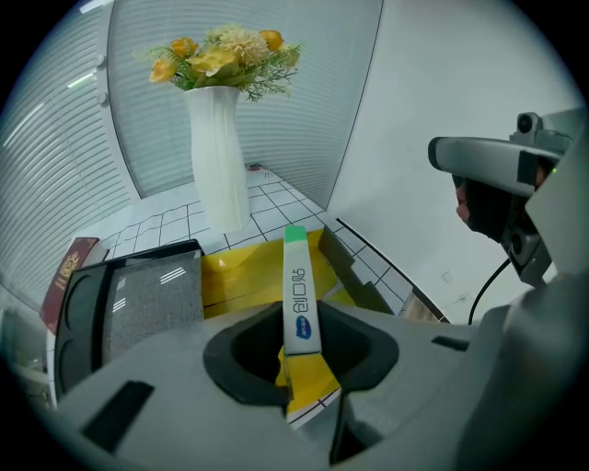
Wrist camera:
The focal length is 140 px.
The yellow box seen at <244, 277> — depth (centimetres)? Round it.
20 cm
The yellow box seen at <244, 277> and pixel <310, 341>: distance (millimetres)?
152 mm
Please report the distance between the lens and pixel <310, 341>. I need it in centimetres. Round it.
7 cm
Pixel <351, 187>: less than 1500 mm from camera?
yes
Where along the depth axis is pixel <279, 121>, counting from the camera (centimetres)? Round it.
47 cm
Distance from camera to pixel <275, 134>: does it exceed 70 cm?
no
